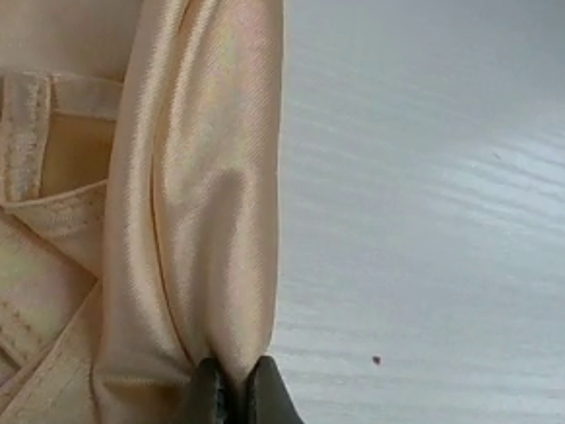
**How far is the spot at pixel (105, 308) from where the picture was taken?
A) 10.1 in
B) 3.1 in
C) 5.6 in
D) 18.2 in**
C

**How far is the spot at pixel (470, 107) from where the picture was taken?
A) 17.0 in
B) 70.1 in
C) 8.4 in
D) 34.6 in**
C

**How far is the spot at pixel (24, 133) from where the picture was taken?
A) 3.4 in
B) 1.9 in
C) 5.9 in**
C

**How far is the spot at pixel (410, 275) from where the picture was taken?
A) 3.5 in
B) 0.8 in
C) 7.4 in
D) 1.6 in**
C

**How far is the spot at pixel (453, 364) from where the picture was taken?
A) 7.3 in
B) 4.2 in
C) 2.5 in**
A

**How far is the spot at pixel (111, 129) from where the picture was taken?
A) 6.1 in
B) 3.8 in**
A

